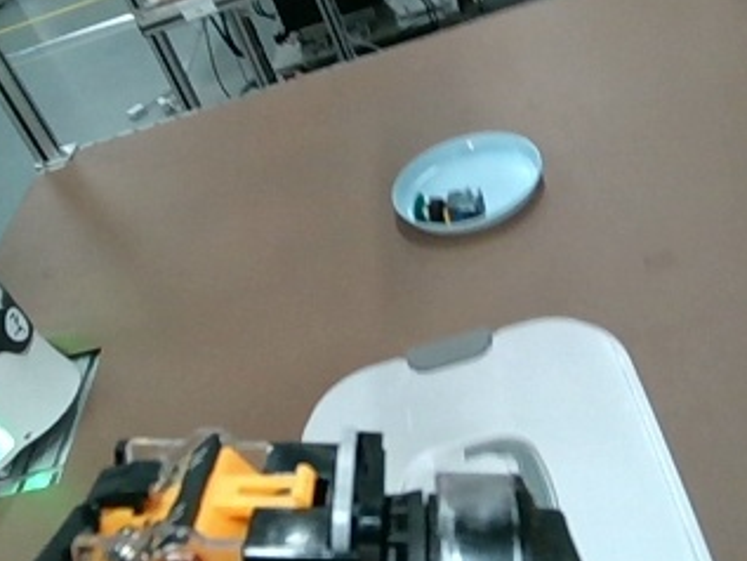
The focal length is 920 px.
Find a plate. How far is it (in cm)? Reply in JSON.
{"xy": [498, 166], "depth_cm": 111.1}
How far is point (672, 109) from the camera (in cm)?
110.3
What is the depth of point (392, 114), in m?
1.316
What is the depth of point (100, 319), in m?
1.135
